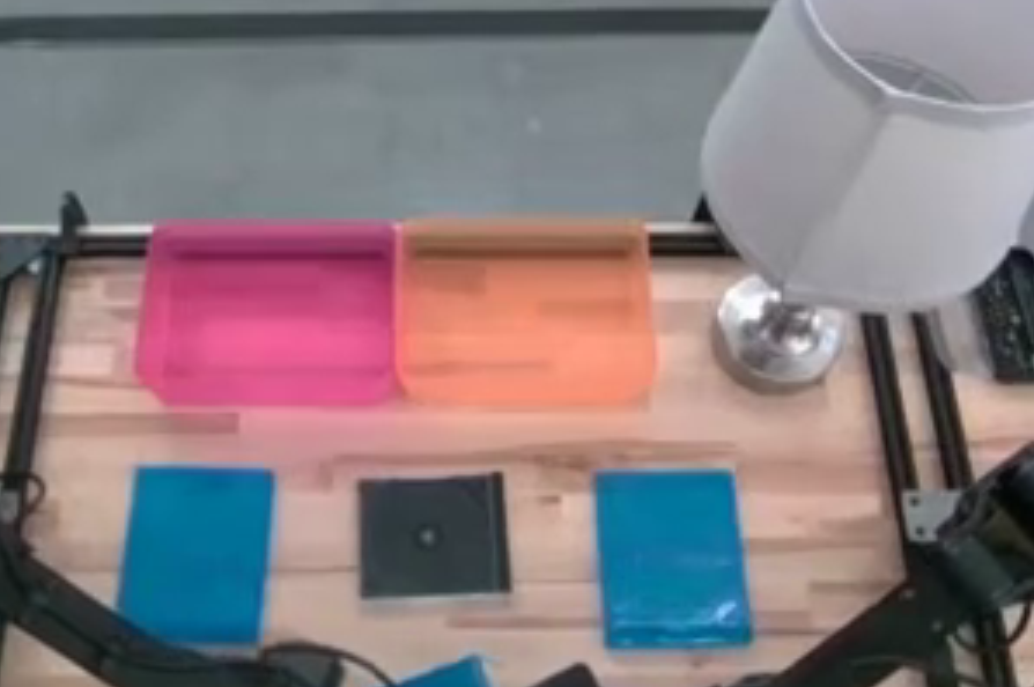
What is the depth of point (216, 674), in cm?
73.1
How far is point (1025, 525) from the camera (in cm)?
67.4
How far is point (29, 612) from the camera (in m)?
0.668
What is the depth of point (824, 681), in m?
0.675
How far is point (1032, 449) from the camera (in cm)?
68.2
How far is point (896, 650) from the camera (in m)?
0.655
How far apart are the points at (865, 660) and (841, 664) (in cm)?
1.4
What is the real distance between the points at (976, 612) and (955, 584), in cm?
1.9
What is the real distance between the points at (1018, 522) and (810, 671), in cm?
15.7
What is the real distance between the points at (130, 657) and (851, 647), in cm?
44.8
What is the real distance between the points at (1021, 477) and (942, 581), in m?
0.088
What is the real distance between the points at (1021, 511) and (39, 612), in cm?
60.1
